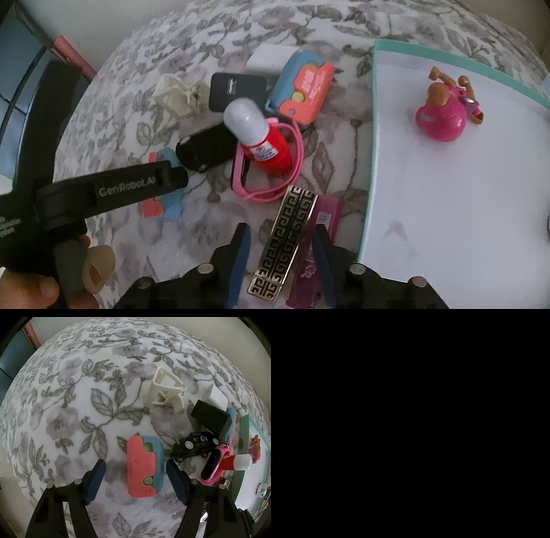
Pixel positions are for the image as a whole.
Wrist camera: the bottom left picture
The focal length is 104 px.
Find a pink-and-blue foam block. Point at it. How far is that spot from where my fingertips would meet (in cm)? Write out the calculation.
Where the fingertips would meet: pixel (134, 461), depth ≈ 13.1 cm
Pink-and-blue foam block: pixel (145, 467), depth ≈ 10.8 cm
Forward = object depth - fingertip depth = 10.8 - 13.1 = -2.3 cm
Right of the fingertips ≈ 1.1 cm
Down from the fingertips ≈ 0.2 cm
Total distance = √(forward² + right² + down²) = √((-2.3)² + 1.1² + 0.2²) = 2.6 cm
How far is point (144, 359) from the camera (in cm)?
16.2
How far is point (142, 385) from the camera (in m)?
0.150
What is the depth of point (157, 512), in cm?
11.4
